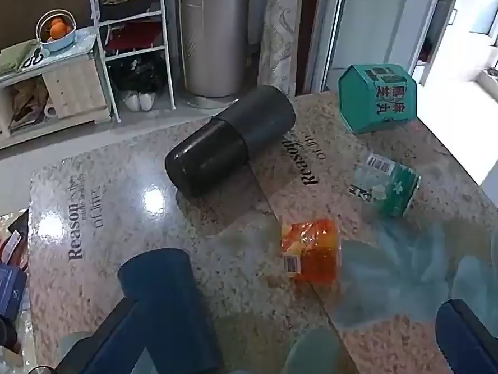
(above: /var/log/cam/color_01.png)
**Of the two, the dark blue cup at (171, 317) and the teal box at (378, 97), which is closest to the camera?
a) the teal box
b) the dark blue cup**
b

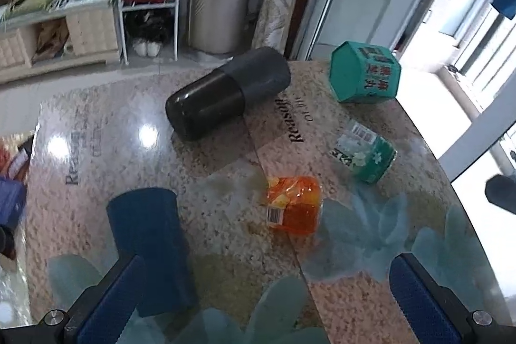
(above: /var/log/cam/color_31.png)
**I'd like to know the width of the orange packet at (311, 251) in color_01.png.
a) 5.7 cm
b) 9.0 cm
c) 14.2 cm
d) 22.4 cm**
a

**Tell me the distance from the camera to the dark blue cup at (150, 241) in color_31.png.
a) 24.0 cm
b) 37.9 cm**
a

